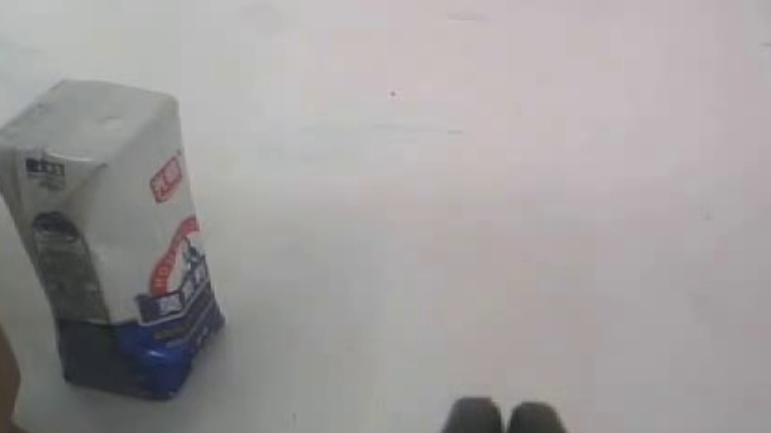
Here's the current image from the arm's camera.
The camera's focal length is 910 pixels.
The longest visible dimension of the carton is 116 mm.
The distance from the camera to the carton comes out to 298 mm.
